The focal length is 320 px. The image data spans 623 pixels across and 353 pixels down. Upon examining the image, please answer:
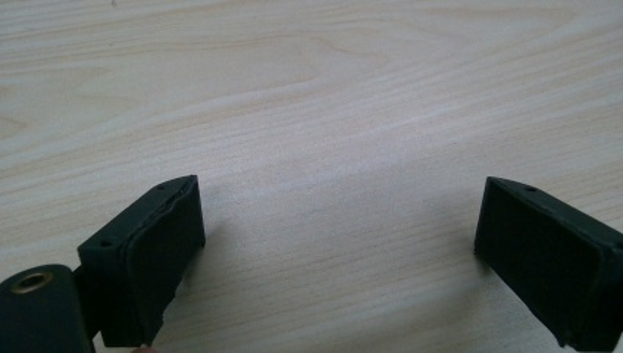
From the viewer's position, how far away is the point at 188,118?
4.94 inches

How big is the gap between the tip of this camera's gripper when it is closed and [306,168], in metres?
0.01

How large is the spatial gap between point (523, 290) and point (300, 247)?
60 mm

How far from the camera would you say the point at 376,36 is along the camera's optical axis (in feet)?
0.47

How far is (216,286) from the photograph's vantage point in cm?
9.7

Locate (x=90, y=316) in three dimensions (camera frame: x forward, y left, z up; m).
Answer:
(0.062, 0.043, -0.027)

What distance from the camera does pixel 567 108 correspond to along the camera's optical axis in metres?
0.12

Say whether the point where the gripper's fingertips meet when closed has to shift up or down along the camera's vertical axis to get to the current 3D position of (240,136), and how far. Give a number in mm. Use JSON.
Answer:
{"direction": "up", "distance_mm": 23}

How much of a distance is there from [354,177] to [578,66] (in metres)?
0.11

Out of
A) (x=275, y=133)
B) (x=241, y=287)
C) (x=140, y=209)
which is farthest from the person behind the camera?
(x=275, y=133)

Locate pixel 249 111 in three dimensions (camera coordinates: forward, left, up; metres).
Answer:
(0.127, 0.025, 0.026)

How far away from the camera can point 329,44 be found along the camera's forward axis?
143mm

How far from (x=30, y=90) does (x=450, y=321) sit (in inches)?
7.13

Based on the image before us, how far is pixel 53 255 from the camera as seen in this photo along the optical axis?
0.10 metres

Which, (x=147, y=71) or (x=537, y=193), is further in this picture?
(x=147, y=71)

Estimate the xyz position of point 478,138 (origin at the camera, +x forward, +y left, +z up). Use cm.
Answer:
(11.9, -6.3, 1.4)

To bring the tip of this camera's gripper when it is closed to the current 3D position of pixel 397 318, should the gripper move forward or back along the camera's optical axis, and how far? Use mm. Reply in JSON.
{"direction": "back", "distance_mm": 21}

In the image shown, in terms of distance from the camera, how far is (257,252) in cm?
10.2

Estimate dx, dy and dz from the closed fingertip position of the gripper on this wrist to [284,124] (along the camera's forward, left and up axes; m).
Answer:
(0.010, 0.020, 0.028)

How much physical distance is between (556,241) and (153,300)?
3.33 inches

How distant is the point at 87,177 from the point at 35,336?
0.269ft

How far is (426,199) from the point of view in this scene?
0.11m

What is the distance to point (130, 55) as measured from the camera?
14.1 centimetres

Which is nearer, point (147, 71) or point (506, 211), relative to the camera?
point (506, 211)

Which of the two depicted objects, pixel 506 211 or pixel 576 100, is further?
pixel 576 100

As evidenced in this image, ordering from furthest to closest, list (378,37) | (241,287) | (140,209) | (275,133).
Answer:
1. (378,37)
2. (275,133)
3. (241,287)
4. (140,209)
